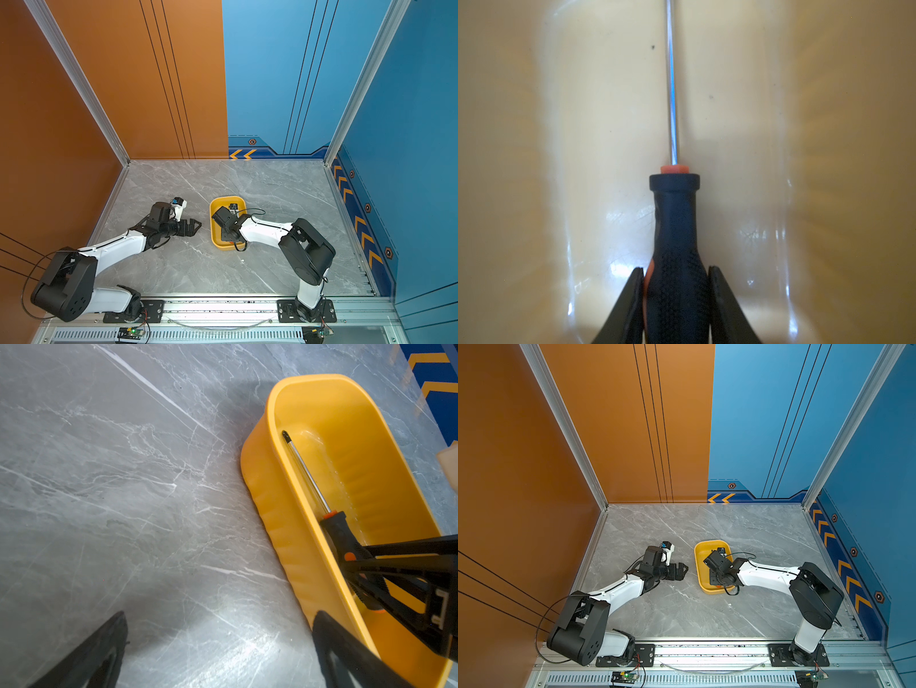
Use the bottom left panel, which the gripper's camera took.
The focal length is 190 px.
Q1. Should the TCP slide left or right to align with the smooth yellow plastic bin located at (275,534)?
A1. Right

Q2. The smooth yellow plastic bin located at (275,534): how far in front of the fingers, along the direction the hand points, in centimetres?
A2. 8.5 centimetres

